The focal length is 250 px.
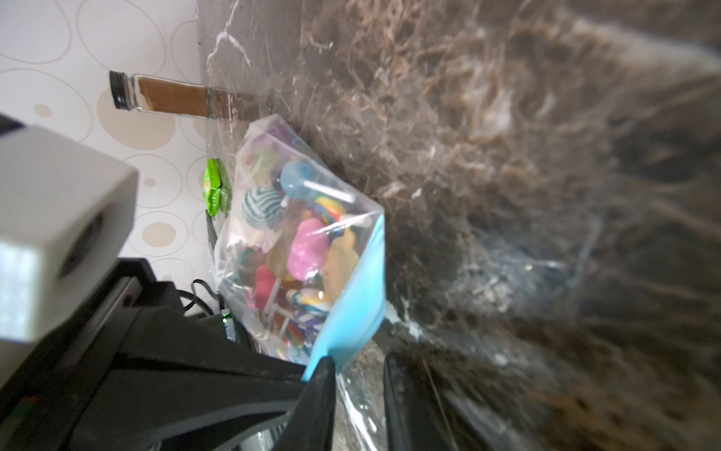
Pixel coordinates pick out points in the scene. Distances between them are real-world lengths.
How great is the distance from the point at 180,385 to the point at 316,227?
74 mm

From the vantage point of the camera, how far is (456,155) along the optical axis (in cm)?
6.6

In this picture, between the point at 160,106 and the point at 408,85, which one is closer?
the point at 408,85

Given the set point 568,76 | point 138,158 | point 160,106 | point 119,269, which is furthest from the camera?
point 138,158

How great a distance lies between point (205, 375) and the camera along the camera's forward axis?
0.098m

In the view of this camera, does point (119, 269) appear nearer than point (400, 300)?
No

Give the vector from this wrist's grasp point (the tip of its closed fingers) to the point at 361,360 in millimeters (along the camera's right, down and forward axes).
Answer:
(1, 8, 21)

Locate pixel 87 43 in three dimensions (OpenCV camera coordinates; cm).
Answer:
(-41.4, -25.6, 38.3)

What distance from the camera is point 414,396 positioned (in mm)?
72

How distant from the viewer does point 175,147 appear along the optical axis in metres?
0.499

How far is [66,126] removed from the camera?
1.334 ft

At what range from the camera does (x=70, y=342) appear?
9.4 cm

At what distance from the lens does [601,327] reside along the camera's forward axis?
4.7cm

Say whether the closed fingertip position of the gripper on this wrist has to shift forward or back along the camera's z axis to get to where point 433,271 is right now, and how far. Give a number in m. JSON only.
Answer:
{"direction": "back", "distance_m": 0.018}

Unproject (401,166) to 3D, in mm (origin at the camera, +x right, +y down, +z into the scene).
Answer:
(14, -17, 83)

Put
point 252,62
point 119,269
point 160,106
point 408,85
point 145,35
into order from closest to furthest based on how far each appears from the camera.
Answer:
point 408,85 → point 119,269 → point 252,62 → point 160,106 → point 145,35

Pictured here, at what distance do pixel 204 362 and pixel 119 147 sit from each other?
0.541 meters

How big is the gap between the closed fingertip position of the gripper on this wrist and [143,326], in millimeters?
87

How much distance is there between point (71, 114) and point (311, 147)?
0.531m

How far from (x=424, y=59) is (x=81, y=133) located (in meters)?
0.602

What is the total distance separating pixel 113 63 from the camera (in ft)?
1.336

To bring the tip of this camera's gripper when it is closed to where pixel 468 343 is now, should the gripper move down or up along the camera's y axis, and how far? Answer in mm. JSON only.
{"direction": "up", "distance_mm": 20}

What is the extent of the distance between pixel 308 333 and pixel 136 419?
0.061 meters

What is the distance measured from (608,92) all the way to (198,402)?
13.9 centimetres

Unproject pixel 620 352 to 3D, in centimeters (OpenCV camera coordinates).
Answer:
(4.7, 2.2, 4.5)

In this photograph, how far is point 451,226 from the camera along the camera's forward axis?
7.0 centimetres

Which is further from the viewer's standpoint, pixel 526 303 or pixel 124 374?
pixel 124 374
